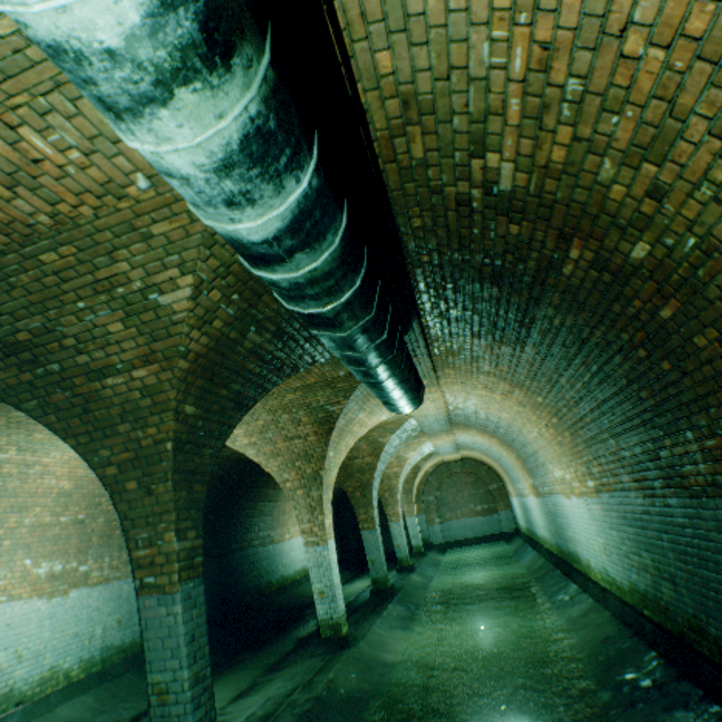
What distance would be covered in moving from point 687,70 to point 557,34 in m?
0.54

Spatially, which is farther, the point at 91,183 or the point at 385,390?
the point at 385,390

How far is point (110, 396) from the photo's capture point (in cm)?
434

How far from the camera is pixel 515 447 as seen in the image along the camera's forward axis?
14076mm

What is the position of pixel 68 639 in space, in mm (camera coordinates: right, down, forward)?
(-5494, 5231, 8489)

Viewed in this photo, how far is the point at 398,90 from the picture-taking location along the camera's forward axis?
2.84 meters

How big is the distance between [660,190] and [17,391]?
5117mm

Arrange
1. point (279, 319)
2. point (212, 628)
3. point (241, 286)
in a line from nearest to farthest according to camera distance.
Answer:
point (241, 286)
point (279, 319)
point (212, 628)

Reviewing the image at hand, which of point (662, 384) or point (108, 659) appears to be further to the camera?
point (108, 659)

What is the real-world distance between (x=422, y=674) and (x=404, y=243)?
671 cm

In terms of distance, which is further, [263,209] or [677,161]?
[677,161]

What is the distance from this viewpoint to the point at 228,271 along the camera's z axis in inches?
155

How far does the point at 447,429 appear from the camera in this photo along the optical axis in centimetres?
1503

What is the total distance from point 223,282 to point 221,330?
22.9 inches

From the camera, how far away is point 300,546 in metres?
21.4

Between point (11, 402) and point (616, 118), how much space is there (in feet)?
16.7

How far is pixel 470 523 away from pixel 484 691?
21.5 m

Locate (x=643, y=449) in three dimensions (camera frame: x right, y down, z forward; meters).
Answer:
(2.84, 0.92, 5.22)

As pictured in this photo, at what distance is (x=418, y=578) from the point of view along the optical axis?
16395mm

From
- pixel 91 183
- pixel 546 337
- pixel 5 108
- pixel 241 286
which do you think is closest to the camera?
pixel 5 108

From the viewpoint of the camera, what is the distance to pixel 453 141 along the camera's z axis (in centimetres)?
318

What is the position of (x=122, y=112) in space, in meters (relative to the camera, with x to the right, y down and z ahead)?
(-0.72, -0.74, 1.48)

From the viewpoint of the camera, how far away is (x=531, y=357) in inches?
259
